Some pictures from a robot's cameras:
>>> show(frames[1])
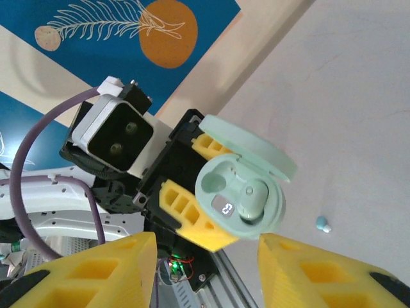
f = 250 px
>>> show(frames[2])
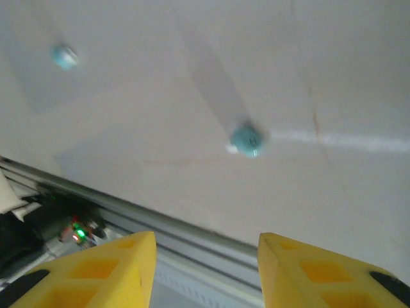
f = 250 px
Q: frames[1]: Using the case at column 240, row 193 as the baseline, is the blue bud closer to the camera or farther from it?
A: farther
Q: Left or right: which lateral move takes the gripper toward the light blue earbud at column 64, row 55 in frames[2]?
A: left
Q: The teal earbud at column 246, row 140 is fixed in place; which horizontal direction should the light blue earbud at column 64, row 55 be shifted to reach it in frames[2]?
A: right
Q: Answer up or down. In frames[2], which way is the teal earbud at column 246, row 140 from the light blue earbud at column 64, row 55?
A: down
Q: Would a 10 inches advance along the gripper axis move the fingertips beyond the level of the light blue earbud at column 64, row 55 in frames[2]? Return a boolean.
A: True
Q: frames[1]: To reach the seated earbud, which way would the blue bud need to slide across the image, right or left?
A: left
